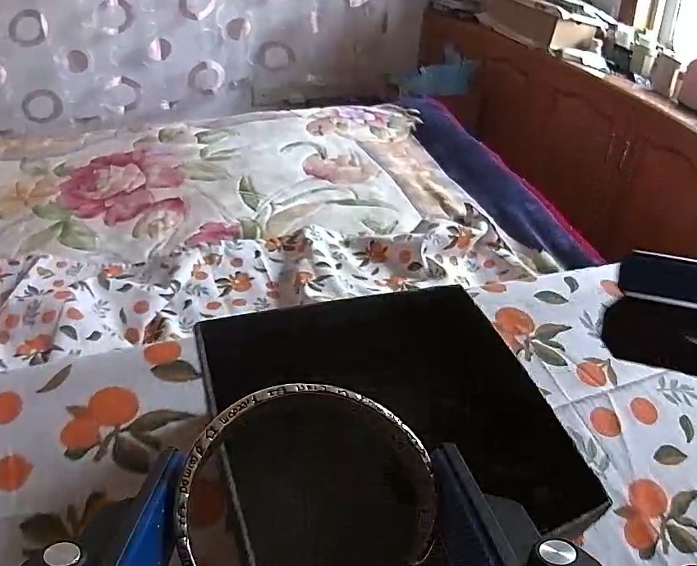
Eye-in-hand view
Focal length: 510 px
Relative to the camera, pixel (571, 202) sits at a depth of 153.8 cm.
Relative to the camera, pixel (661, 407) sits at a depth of 26.5 cm.
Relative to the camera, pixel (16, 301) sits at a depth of 58.0 cm.
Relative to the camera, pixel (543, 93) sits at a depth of 153.3 cm.
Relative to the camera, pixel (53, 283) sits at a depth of 67.0 cm.
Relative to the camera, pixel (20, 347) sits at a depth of 48.2 cm.
